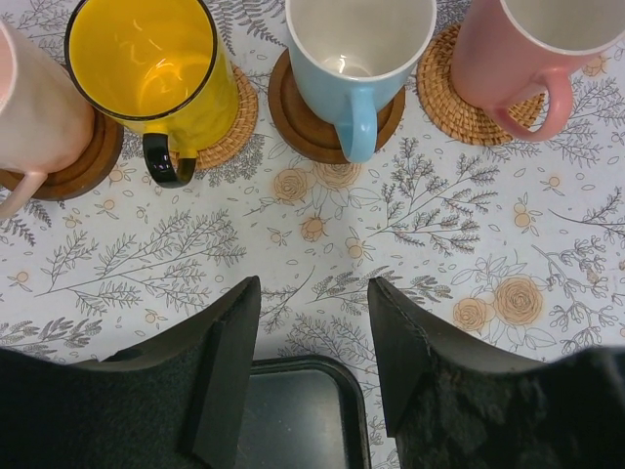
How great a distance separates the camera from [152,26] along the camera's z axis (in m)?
0.256

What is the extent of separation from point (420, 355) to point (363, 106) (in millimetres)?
160

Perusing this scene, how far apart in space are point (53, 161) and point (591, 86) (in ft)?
1.409

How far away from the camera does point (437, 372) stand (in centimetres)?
6.8

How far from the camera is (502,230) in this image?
1.009ft

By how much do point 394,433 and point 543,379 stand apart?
3.00 inches

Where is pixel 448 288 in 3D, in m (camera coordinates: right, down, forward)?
(0.106, 0.040, 0.304)

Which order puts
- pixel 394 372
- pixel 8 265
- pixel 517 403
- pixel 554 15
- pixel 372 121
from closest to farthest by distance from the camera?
1. pixel 517 403
2. pixel 394 372
3. pixel 372 121
4. pixel 554 15
5. pixel 8 265

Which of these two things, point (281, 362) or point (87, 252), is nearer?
point (281, 362)

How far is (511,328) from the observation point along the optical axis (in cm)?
30.2

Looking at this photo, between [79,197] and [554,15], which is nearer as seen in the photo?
[554,15]

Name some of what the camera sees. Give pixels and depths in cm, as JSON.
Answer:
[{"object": "yellow mug", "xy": [146, 68], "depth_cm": 28.8}, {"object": "pale blue mug", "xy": [361, 39], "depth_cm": 27.5}]

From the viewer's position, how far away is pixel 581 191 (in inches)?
12.23

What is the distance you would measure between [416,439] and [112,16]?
0.276m

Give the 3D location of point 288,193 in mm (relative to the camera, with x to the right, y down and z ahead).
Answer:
(-22, -36, 307)

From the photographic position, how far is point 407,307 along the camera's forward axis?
0.110 meters

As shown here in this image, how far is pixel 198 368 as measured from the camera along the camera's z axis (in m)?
0.074

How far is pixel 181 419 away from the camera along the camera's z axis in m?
0.065
